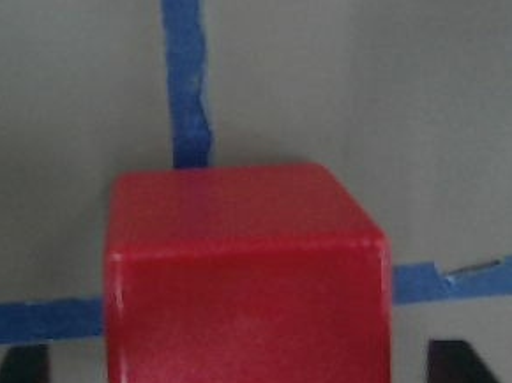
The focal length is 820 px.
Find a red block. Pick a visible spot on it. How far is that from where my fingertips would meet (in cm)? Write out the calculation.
Where the fingertips would meet: at (234, 378), depth: about 16.0 cm
Red block: at (246, 297), depth: about 14.0 cm
Ahead = object depth - fingertip depth = 14.0 - 16.0 = -2.0 cm
Right of the fingertips: about 0.0 cm
Down from the fingertips: about -2.1 cm
Straight-line distance = sqrt(ahead^2 + right^2 + down^2) = sqrt((-2.0)^2 + 0.0^2 + (-2.1)^2) = 2.9 cm
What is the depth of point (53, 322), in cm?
19.1
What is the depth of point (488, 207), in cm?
19.0
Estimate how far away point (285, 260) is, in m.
0.140
